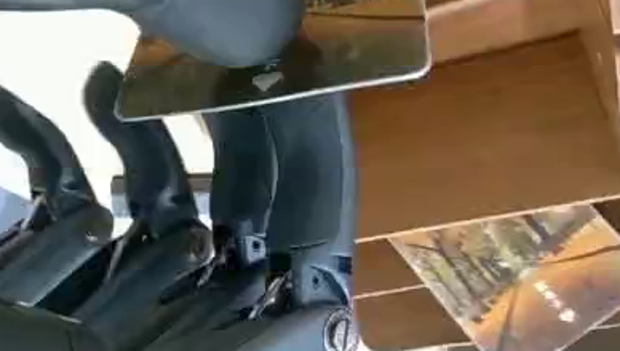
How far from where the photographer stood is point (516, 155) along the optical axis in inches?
8.10

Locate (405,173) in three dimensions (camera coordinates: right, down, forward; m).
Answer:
(0.029, -0.001, 0.216)

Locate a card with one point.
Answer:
[298,50]

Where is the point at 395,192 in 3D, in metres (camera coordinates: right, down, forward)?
(0.026, 0.005, 0.215)

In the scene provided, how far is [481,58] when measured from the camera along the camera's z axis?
0.720ft

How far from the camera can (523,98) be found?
0.211 metres

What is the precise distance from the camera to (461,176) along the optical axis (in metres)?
0.209

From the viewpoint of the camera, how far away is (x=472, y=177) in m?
0.208

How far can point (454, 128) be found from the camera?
0.706 feet

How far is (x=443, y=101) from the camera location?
219mm

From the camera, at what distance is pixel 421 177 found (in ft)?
0.700
